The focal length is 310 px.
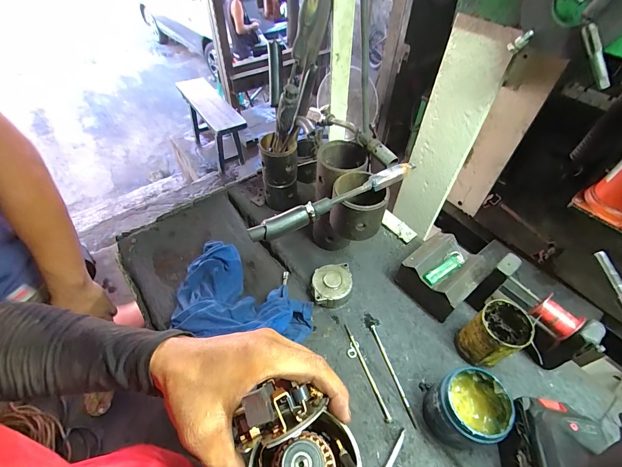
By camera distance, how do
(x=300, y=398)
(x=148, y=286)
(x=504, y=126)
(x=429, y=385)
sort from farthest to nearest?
(x=504, y=126) → (x=148, y=286) → (x=429, y=385) → (x=300, y=398)

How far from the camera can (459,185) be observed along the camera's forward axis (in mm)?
1069

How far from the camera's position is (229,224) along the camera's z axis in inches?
29.42

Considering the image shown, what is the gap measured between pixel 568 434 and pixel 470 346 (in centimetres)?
16.7

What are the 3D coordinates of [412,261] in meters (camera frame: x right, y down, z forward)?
(0.192, 0.053, 0.578)

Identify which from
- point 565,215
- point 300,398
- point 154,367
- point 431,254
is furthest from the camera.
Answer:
point 565,215

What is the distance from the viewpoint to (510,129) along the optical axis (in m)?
0.85

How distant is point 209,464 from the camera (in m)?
0.21

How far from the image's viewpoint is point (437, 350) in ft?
1.83

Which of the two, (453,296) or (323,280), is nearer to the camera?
(453,296)

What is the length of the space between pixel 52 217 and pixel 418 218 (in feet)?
2.70

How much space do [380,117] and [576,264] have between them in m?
1.42

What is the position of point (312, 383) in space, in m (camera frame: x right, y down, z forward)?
(0.001, 0.114, 0.234)

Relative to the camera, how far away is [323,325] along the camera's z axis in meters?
0.59

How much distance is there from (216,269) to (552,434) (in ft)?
1.90

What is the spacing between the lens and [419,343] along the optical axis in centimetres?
56.6

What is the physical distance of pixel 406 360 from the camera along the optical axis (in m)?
0.54

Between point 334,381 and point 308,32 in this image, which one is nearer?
point 334,381

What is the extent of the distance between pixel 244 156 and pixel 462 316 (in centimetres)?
243.9

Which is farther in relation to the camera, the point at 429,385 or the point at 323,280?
the point at 323,280

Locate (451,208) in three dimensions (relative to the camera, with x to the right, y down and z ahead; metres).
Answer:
(0.517, -0.093, 1.124)

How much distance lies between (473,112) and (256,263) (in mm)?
540

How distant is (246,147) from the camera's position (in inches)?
109.19
